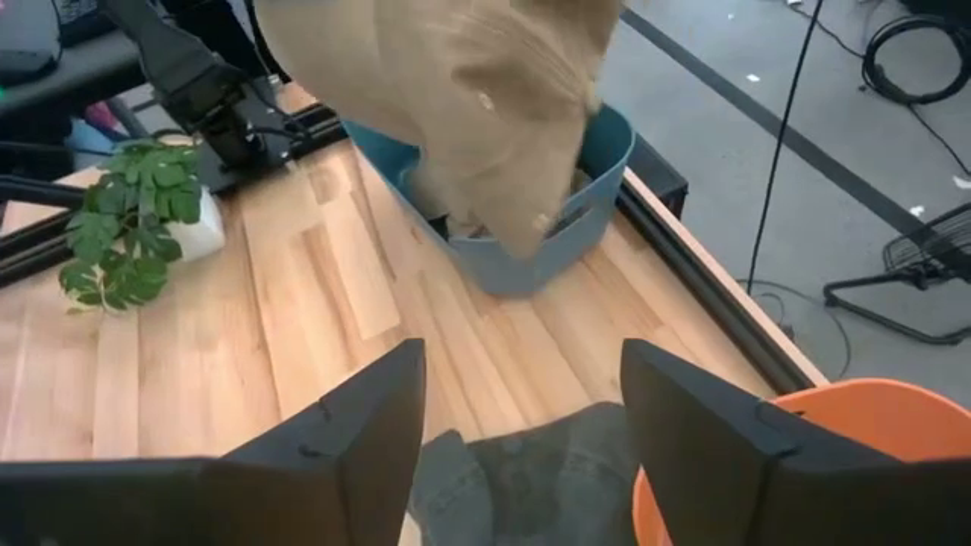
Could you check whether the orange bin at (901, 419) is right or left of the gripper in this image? right
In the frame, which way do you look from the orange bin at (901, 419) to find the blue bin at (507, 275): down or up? up
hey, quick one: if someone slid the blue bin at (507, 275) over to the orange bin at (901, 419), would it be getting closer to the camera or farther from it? closer
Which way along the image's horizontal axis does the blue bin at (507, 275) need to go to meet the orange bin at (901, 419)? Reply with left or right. right
